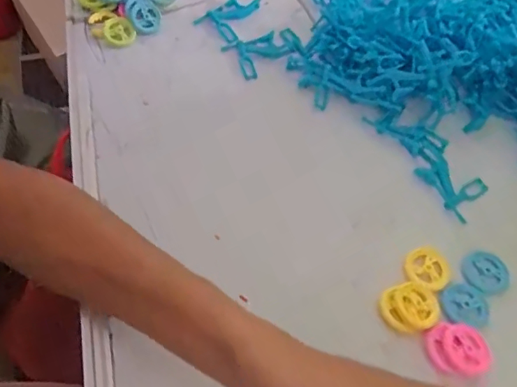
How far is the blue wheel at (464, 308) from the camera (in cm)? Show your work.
Opposite edges: (440, 305), (489, 305)
Physical size ≈ 3.2 cm
Size in the image = 489 - 440 = 49 px
Focal length ≈ 510 px
Depth = focal length × physical size / size in the image = 510 × 3.2 / 49 = 33.3 cm
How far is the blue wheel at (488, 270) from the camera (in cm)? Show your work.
Opposite edges: (461, 273), (509, 273)
Physical size ≈ 3.3 cm
Size in the image = 509 - 461 = 48 px
Depth = focal length × physical size / size in the image = 510 × 3.3 / 48 = 35.1 cm
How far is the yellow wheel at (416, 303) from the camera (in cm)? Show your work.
Opposite edges: (416, 283), (416, 330)
Physical size ≈ 3.1 cm
Size in the image = 330 - 283 = 47 px
Depth = focal length × physical size / size in the image = 510 × 3.1 / 47 = 33.6 cm
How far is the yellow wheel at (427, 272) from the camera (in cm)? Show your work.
Opposite edges: (403, 269), (450, 270)
Physical size ≈ 3.2 cm
Size in the image = √((450 - 403)² + (270 - 269)²) = 47 px
Depth = focal length × physical size / size in the image = 510 × 3.2 / 47 = 34.7 cm
